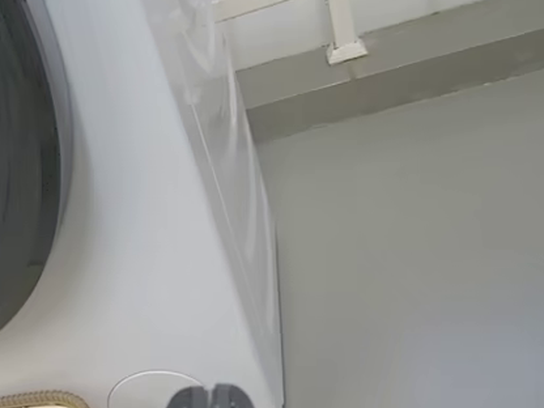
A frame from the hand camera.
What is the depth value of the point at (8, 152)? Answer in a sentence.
In camera coordinates, the point at (8, 152) has a depth of 38.7 cm.

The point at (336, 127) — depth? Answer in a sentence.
The range from the camera to the point at (336, 127) is 120.1 cm.

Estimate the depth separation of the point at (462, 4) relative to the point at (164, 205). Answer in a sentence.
The front-to-back separation from the point at (164, 205) back to the point at (462, 4) is 82.8 cm.

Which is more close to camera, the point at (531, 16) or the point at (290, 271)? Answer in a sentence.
When the point at (531, 16) and the point at (290, 271) are compared by distance to the camera, the closer is the point at (290, 271).

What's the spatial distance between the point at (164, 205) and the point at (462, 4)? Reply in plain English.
Straight-line distance, the point at (164, 205) to the point at (462, 4): 99.5 cm.

